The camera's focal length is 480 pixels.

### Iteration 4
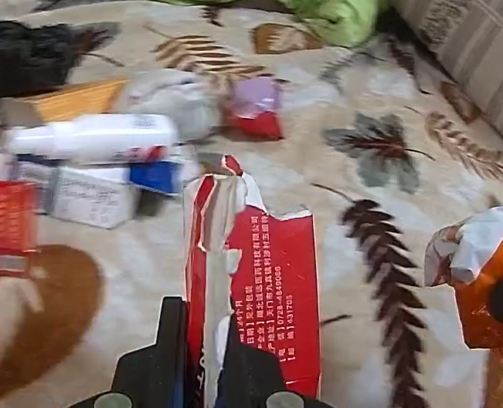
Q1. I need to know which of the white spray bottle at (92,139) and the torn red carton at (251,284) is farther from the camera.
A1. the white spray bottle


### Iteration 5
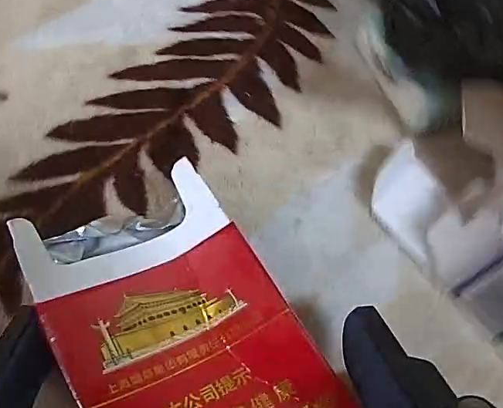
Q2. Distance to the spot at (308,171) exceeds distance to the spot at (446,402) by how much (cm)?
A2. 8.1 cm behind.

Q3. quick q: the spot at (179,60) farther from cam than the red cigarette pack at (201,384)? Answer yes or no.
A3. yes

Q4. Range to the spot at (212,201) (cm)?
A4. 13.6 cm or so.


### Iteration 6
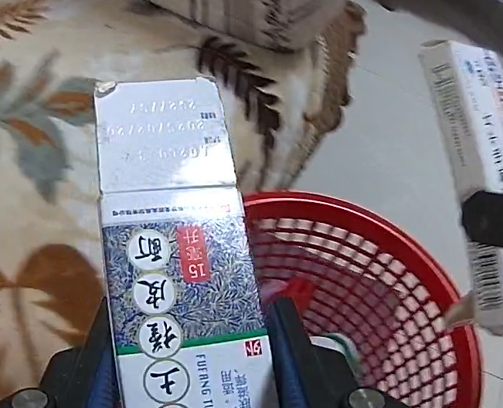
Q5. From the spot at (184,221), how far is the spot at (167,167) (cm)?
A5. Around 1.4 cm, point to point.

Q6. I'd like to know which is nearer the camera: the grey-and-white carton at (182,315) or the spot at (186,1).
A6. The grey-and-white carton at (182,315) is nearer.

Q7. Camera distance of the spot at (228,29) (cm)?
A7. Around 43.0 cm.

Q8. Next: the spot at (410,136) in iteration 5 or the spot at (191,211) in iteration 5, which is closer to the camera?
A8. Closer: the spot at (191,211) in iteration 5

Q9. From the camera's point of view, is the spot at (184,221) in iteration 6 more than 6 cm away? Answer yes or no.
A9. yes

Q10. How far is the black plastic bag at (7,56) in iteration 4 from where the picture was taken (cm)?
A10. Roughly 25.0 cm from the viewpoint.

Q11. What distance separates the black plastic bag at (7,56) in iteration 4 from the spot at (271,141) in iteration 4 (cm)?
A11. 24.1 cm or so.

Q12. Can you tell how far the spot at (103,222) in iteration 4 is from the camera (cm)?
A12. Looks like 28.2 cm.

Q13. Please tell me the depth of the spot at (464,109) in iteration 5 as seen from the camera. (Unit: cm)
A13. Roughly 16.1 cm.

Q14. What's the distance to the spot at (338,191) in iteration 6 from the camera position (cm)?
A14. The camera is 96.9 cm from the spot at (338,191) in iteration 6.

